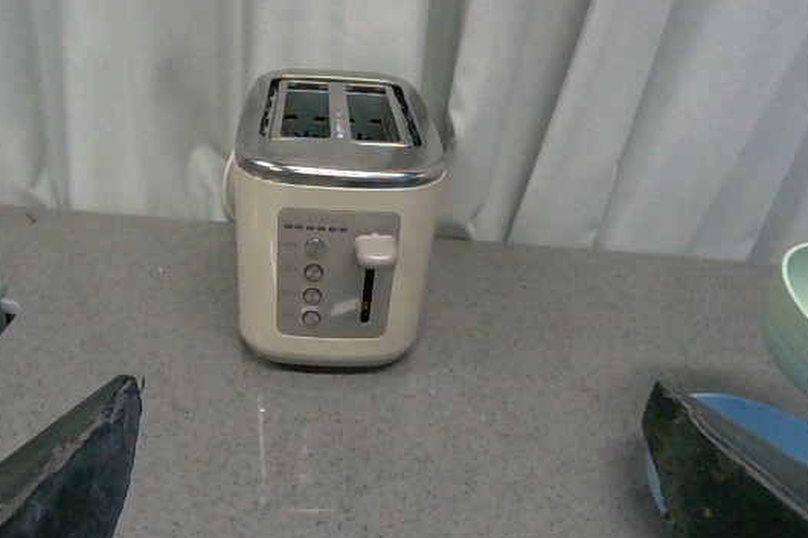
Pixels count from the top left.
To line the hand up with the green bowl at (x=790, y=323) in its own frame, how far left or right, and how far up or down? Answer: The alignment correction needed for the green bowl at (x=790, y=323) in the gripper's own frame is 26.3 centimeters to the right and 13.1 centimeters down.
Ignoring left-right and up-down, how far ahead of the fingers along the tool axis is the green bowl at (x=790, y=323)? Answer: Approx. 21.9 centimeters.
